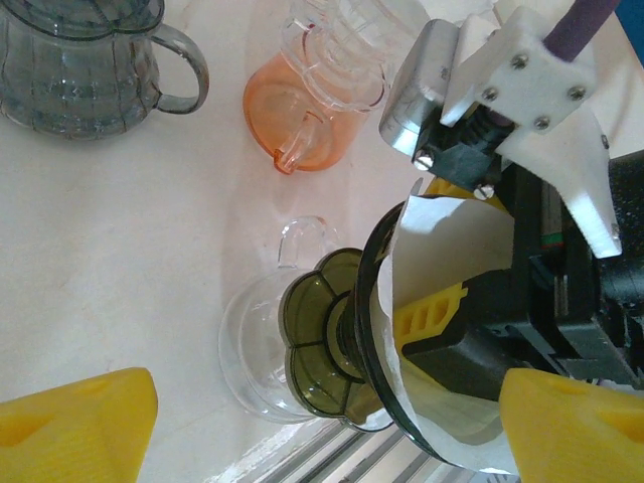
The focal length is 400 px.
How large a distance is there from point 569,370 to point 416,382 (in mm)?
54

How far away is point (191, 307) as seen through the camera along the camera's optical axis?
0.883 ft

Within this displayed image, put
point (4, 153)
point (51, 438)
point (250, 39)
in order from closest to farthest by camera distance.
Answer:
point (51, 438), point (4, 153), point (250, 39)

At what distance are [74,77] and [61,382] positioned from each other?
0.171 metres

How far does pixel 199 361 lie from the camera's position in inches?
10.31

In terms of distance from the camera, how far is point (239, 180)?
317 millimetres

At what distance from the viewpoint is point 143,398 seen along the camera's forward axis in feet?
0.290

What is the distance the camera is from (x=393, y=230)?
0.447ft

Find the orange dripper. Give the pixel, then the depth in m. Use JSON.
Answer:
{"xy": [307, 115], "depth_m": 0.281}

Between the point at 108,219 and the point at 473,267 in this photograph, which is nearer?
the point at 473,267

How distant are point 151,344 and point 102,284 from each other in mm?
49

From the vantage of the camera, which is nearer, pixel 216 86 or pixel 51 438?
pixel 51 438

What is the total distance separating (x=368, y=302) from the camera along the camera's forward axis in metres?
0.136

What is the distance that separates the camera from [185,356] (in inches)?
10.16

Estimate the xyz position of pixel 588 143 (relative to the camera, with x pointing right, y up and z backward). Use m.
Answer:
(0.083, 0.030, -0.122)

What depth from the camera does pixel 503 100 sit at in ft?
0.318

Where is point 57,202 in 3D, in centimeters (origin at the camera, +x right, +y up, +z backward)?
(-16.5, 2.4, -24.5)

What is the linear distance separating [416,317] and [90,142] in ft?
0.793

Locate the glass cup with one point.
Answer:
(247, 352)
